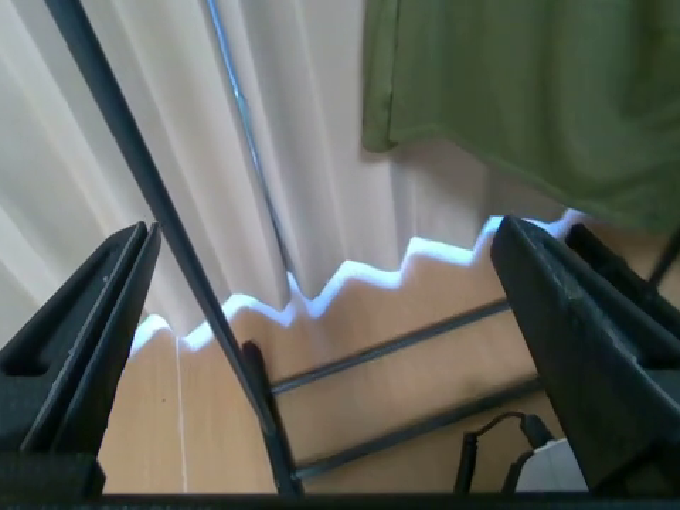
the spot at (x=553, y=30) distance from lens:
42 cm
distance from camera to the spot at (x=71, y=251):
70 cm
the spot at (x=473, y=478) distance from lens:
75 cm
